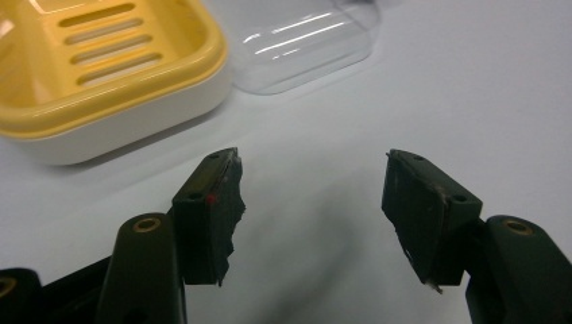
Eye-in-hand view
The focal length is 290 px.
What depth does the camera see the spot at column 43, row 277 at? Report lengths in cm. Just the number.

10.0

What is the true 3D distance from the spot at column 356, row 93 to the yellow soap dish seen at column 100, row 74? Report lengths in cm. Just the number. Answer "n/a" if you can't see it.

13.4

i need the depth for the spot at column 383, row 35
Report lengths in cm. Just the number.

18.4

